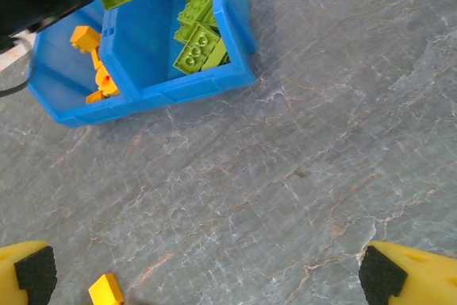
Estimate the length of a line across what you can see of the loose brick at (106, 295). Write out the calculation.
Real size ≈ 3.7 cm
Opposite edges: (92, 301), (120, 290)
Apparent size = sqrt((120 - 92)^2 + (301 - 290)^2) = 30 px
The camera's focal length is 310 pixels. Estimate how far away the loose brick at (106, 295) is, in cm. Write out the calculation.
Distance = focal length * real size / apparent size = 310 * 3.7 / 30 = 38.2 cm
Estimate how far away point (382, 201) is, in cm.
28.2
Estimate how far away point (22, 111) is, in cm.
62.0
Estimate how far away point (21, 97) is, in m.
0.642
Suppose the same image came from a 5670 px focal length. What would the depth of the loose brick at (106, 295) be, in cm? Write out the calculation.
Distance = focal length * real size / apparent size = 5670 * 3.7 / 30 = 699.3 cm
